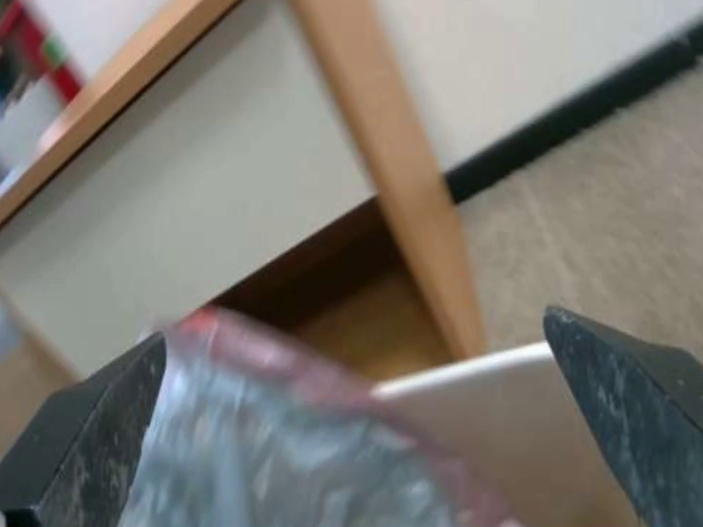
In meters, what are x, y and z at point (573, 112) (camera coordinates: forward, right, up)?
(0.735, 0.332, 0.169)

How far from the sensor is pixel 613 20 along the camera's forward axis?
676mm

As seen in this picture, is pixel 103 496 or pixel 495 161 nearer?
pixel 103 496

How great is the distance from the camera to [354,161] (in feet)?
1.239

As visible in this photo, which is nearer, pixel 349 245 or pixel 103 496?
pixel 103 496

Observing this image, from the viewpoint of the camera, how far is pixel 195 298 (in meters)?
0.445

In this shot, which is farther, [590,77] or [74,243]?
[590,77]

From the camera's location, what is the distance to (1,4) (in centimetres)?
99.7

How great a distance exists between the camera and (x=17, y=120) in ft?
3.142

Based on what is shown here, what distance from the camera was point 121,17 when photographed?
66.2 centimetres

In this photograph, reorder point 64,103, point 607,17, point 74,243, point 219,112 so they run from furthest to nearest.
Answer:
point 64,103 > point 607,17 > point 74,243 > point 219,112

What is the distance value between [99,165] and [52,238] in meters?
0.084

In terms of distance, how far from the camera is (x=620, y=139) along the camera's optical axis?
70.7 cm

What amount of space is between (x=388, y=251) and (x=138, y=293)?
0.385 metres

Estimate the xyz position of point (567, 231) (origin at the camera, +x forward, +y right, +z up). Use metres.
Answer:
(0.664, 0.294, 0.032)

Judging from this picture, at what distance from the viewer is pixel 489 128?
0.749 m

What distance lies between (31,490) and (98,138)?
0.338 metres

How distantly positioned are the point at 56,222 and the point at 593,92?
71.1cm

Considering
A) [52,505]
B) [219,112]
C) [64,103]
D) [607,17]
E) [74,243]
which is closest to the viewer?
[52,505]

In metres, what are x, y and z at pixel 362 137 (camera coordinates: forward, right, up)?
(0.367, 0.008, 0.073)

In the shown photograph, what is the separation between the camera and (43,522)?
7.0 centimetres

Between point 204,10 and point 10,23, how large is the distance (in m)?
0.740

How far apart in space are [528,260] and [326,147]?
40.4 cm
